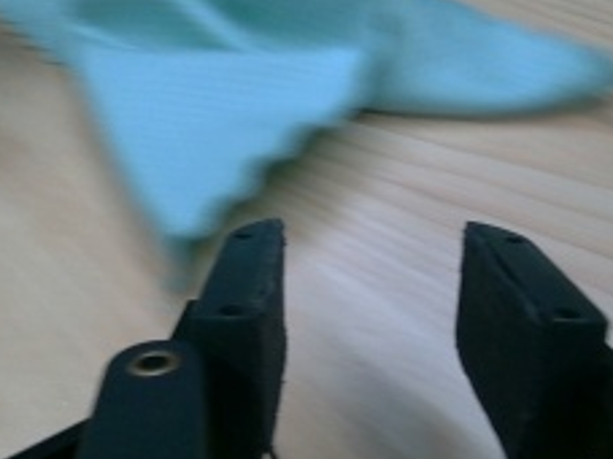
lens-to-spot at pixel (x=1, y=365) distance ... 14.4 centimeters
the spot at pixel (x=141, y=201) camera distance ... 16.6 centimeters
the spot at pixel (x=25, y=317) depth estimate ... 15.1 centimeters
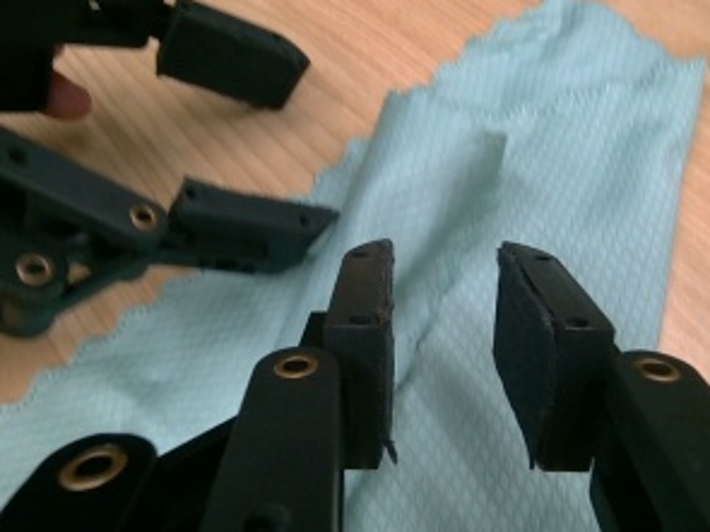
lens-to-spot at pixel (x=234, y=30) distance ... 15.5 centimeters
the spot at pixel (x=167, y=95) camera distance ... 18.9 centimeters
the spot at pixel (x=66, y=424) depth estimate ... 14.2 centimeters
